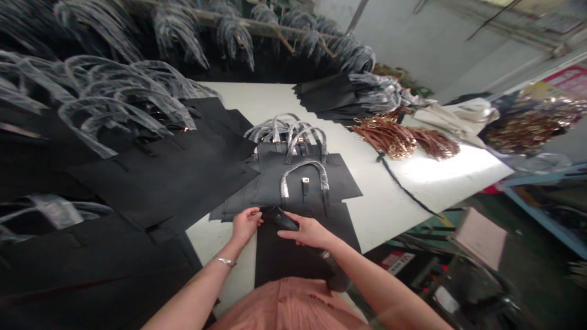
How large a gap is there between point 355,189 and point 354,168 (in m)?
0.138

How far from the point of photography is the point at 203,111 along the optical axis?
0.586 m

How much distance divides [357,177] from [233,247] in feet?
1.821

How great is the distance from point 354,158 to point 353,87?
501mm

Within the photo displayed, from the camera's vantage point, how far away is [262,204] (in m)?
0.490

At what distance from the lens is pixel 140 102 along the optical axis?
518 millimetres

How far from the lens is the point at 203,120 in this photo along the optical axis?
572 mm

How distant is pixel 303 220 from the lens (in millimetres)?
358

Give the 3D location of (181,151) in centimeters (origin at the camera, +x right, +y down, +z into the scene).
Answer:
(-38.4, -7.0, 48.8)

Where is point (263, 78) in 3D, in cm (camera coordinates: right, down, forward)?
(-25.2, -95.3, 116.2)

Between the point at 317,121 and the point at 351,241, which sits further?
the point at 317,121

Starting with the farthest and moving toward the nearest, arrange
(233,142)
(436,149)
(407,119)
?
(407,119), (436,149), (233,142)

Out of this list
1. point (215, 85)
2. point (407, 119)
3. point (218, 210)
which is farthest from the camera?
point (407, 119)

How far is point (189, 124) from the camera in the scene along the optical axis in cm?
52.7

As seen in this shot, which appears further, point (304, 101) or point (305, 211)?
point (304, 101)

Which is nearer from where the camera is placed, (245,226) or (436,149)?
(245,226)

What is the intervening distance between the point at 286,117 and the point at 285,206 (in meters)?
0.585

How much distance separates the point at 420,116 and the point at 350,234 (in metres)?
1.268

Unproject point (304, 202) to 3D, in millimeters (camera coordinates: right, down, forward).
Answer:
(34, 168, 518)

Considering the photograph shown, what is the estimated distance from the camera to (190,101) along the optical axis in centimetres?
57.8

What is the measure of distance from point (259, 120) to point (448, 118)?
131.9 centimetres

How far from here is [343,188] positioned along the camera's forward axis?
59.2 centimetres

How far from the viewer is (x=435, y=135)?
949 millimetres
